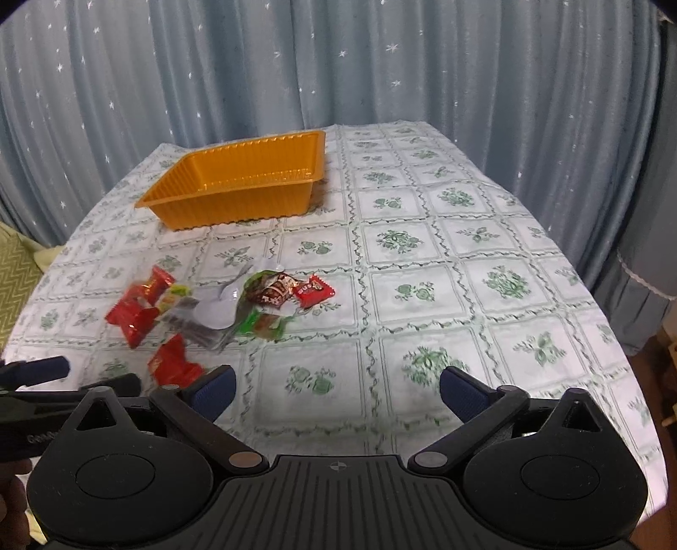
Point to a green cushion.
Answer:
[17,271]

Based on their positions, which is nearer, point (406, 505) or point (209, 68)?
point (406, 505)

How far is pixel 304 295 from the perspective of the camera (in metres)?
0.296

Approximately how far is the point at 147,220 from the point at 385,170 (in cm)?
42.3

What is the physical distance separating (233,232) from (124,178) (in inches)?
20.55

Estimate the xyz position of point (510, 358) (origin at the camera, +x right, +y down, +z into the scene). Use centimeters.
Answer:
(14.6, 5.6, 23.6)

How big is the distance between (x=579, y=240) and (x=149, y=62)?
64.71 inches

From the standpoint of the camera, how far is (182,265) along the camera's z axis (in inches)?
14.78

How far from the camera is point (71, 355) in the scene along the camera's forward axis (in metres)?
0.274

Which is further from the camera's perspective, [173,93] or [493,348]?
[173,93]

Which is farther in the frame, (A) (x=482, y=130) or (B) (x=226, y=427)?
(A) (x=482, y=130)

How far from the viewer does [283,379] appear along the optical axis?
0.813 feet

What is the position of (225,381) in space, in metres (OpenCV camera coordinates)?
(-0.043, 0.034, 0.113)

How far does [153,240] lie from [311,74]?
58.3cm

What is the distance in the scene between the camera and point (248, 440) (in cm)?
21.1

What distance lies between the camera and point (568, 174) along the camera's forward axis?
0.909 metres

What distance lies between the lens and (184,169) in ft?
1.623

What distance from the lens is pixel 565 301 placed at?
0.269 meters
